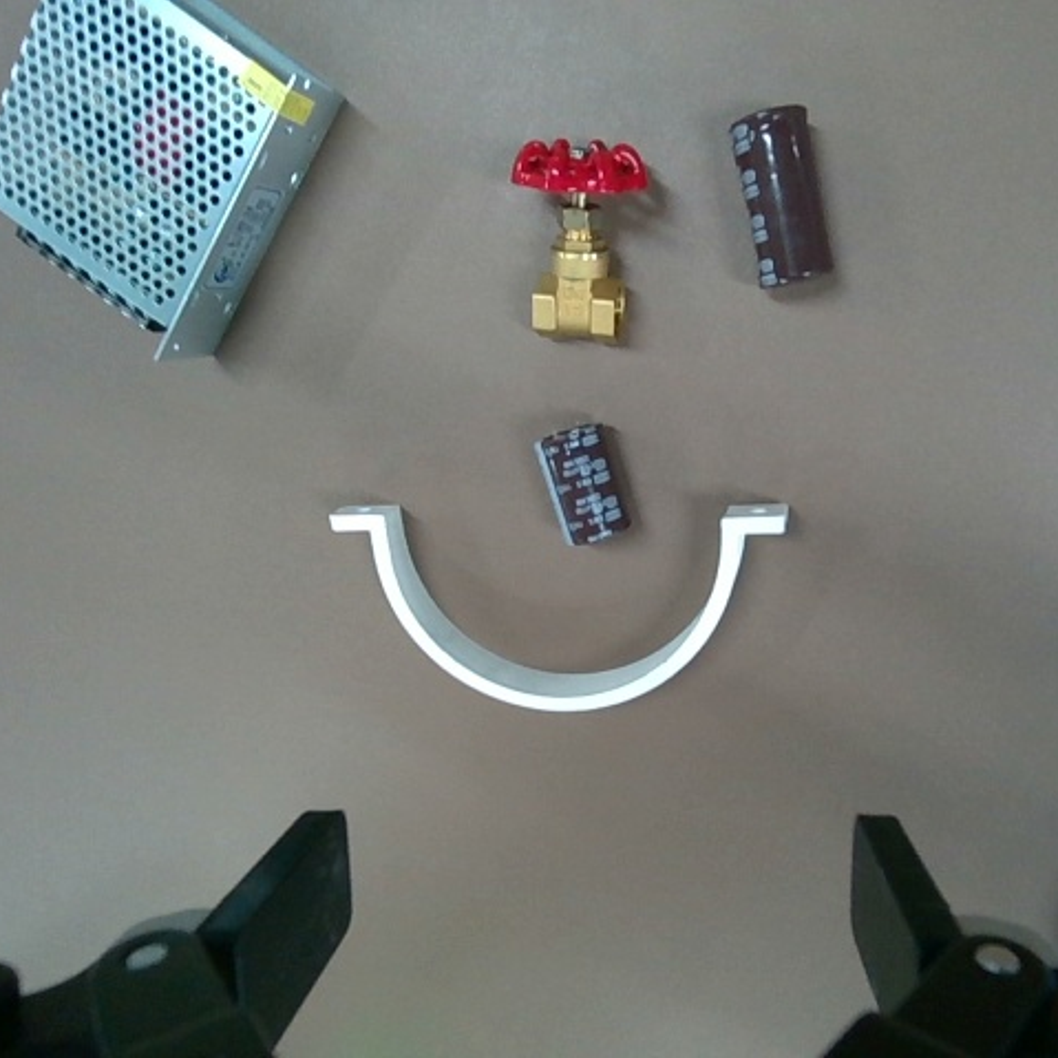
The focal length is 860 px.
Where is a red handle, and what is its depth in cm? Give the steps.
Position in the image: (551, 168)
Edges: (513, 166), (646, 166)
Span in pixels = 646 - 513 = 133 px
Physical span ≈ 4.9 cm
Depth = focal length · physical span / span in pixels = 860 · 4.9 / 133 = 31.7 cm
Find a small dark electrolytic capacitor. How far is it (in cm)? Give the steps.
Position in the image: (771, 142)
Edges: (765, 109), (798, 278)
Span in pixels = √((798 - 765)² + (278 - 109)²) = 172 px
Physical span ≈ 6.1 cm
Depth = focal length · physical span / span in pixels = 860 · 6.1 / 172 = 30.5 cm
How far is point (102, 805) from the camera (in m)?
0.46
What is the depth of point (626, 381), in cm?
36.7
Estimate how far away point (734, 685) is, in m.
0.40
